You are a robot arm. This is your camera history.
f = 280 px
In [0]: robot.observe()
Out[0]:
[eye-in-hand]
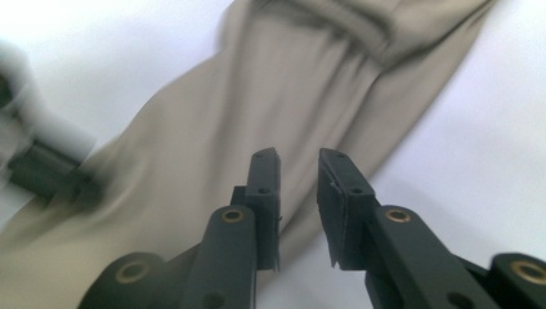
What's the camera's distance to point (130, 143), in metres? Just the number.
0.182

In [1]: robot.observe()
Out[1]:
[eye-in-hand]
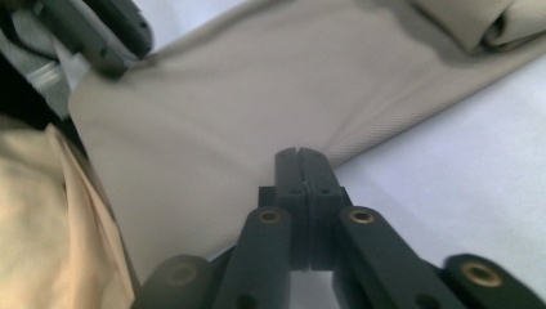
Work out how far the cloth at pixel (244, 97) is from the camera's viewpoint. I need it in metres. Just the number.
0.147

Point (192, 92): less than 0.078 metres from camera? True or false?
false

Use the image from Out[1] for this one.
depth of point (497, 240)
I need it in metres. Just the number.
0.105

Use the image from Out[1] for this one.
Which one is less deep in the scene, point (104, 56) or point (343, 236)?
point (343, 236)

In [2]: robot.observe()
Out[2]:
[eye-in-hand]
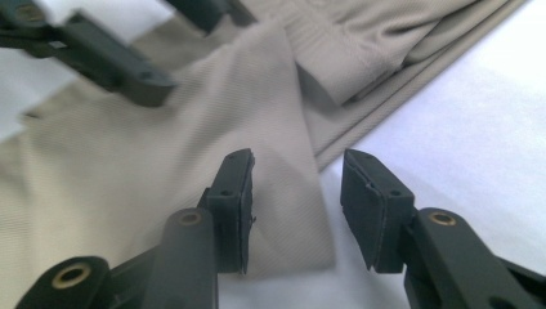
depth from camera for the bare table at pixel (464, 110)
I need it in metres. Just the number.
0.121

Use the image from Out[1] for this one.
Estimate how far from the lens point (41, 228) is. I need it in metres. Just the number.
0.188

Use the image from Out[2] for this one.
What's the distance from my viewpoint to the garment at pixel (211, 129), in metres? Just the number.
0.130

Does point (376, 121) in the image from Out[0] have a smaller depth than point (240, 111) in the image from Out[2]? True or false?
false

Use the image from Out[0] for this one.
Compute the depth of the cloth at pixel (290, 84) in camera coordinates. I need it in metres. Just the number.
0.174

